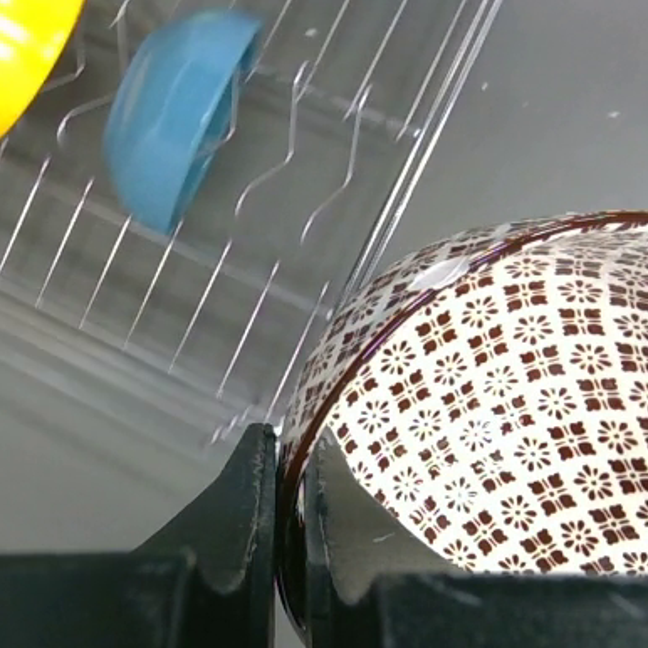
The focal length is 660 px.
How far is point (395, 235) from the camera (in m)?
0.375
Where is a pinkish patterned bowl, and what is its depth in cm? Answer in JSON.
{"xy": [553, 390], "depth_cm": 16.7}
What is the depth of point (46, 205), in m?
0.404
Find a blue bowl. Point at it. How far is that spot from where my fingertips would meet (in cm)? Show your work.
Where the fingertips would meet: pixel (291, 441), depth: about 14.9 cm
Blue bowl: pixel (168, 125), depth: about 29.6 cm
Forward = object depth - fingertip depth = 29.6 - 14.9 = 14.7 cm
Right of the fingertips: about -5.5 cm
Down from the fingertips: about -12.4 cm
Distance = sqrt(forward^2 + right^2 + down^2) = sqrt(14.7^2 + (-5.5)^2 + (-12.4)^2) = 20.0 cm
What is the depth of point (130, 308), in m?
0.393
